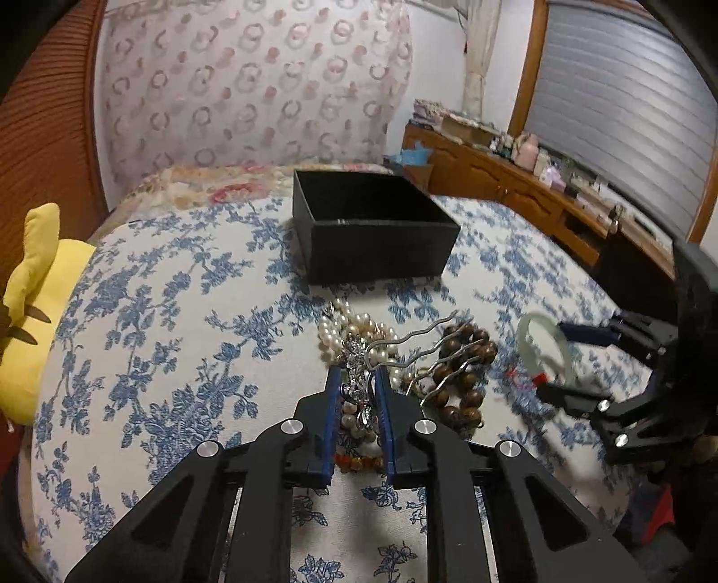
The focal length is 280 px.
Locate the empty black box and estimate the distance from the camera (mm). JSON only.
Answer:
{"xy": [373, 224], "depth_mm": 193}

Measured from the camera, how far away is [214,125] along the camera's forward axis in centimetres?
141.8

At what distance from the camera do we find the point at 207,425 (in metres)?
0.126

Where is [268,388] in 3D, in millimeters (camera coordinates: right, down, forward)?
(-53, 49, 152)

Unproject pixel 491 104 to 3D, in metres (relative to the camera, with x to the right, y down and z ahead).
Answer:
(1.024, -1.557, 1.532)

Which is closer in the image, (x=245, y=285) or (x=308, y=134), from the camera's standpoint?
(x=245, y=285)

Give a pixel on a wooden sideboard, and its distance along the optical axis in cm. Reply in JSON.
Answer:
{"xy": [516, 175], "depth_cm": 120.7}

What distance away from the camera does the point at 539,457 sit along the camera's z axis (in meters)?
0.135

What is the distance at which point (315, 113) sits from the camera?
1647 millimetres

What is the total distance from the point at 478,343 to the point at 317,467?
0.146 meters

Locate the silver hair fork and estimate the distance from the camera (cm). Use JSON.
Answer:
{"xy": [425, 330], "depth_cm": 20.3}

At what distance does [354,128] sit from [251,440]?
2215 mm

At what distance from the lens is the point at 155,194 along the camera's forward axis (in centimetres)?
84.0

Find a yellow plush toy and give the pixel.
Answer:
(32, 296)

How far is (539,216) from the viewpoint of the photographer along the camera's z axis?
1.143 meters

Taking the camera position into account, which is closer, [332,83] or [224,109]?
[224,109]

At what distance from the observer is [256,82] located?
1.324m

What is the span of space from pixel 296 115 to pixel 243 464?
213.8 centimetres

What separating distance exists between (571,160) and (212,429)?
6.248 feet

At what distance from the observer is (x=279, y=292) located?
210 mm

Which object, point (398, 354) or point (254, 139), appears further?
point (254, 139)

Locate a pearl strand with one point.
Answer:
(355, 325)
